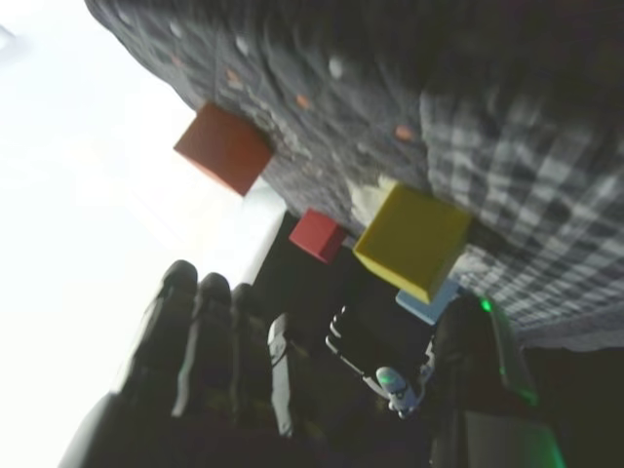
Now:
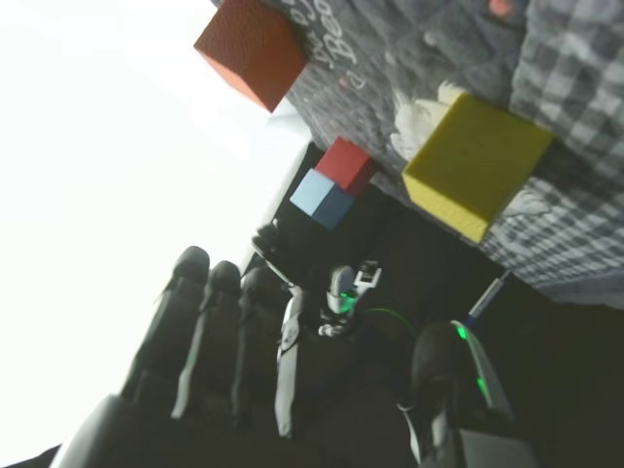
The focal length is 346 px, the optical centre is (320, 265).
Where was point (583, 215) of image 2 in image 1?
[516, 274]
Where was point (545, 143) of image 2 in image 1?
[466, 221]
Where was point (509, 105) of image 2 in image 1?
[433, 193]
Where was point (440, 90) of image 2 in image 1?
[379, 180]
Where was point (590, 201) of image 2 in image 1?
[515, 263]
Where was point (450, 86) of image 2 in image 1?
[386, 178]
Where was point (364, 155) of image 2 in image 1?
[333, 223]
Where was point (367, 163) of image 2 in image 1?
[337, 229]
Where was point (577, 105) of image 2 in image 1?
[478, 197]
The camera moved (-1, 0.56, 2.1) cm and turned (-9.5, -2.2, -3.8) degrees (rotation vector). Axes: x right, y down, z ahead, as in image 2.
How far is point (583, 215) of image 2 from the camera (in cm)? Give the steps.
Match in image 1: (516, 274)
Lens distortion: too large to triangulate
Depth ≈ 14.6 cm
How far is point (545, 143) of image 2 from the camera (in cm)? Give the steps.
Match in image 1: (466, 221)
Lens distortion: too large to triangulate
Depth ≈ 11.3 cm
